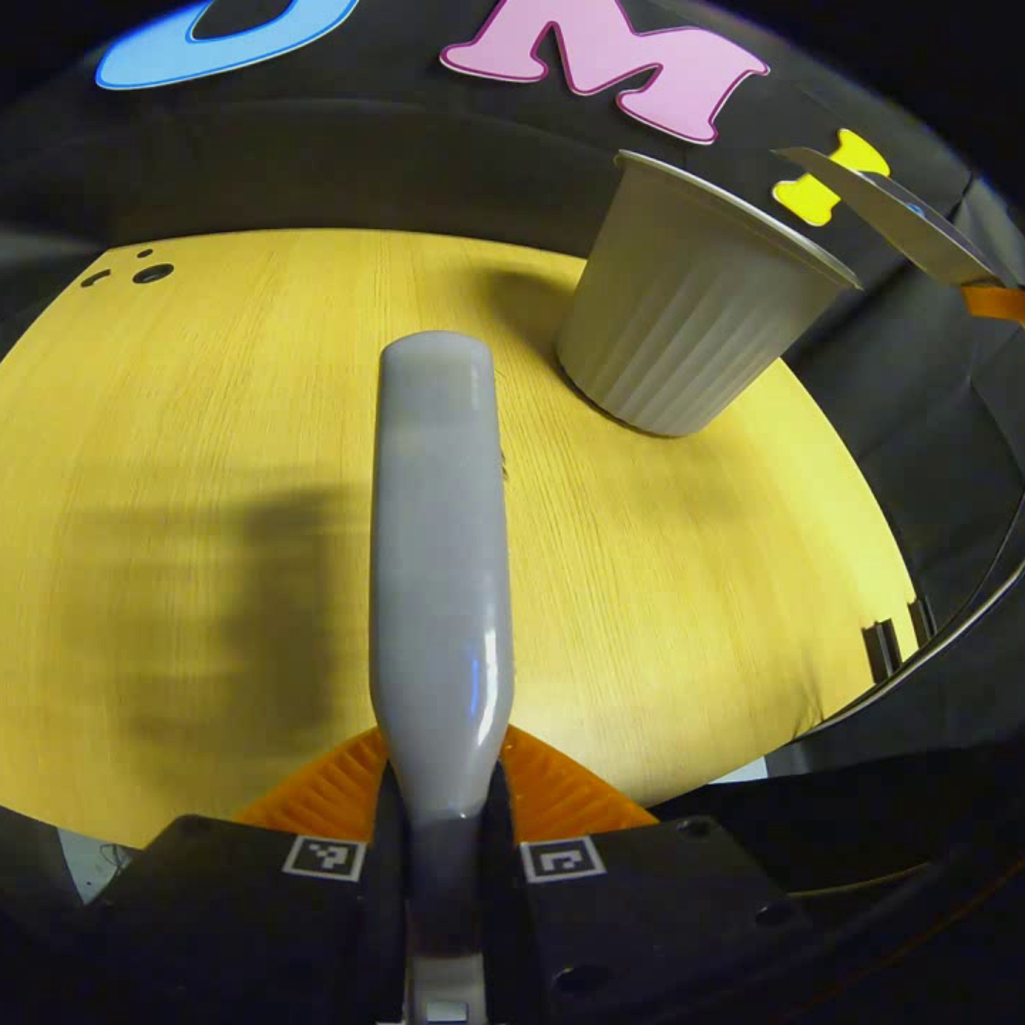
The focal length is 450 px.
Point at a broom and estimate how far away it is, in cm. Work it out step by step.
Position in the image: (440, 570)
Edge pixels: (370, 678), (513, 678)
Apparent size = 513 − 370 = 143 px
Actual size ≈ 3.4 cm
Distance from the camera = focal length × actual size / apparent size = 450 × 3.4 / 143 = 10.7 cm
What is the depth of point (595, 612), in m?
0.267
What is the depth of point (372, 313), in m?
0.365
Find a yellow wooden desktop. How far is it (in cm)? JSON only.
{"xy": [107, 484], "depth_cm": 24.4}
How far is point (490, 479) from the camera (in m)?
0.118
